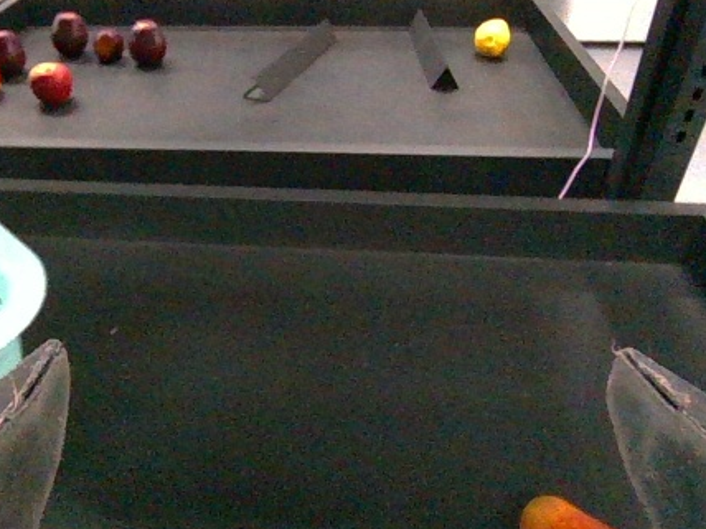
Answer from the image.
Is the spot at pixel (416,86) set back farther from the camera than the spot at pixel (624,447)? Reply YES or NO.
Answer: YES
How far from the camera would you say the spot at pixel (403,53) is, in millimeters? Leave out the unit.
Answer: 1319
I'd like the distance from the camera to the spot at pixel (665,501). Report lengths in millimeters. Leave out the unit.
Answer: 93
I'm wondering how far the spot at pixel (665,501) is from the spot at pixel (429,506). Report lengths in millimeters. Leave out the unit.
Answer: 468
Could you figure out which of the spot at pixel (482,55) and the spot at pixel (523,397) is farther away?
Answer: spot at pixel (482,55)
At what distance from the camera does the spot at pixel (429,506) appear, in millimeters? Leave out the unit.
Answer: 534
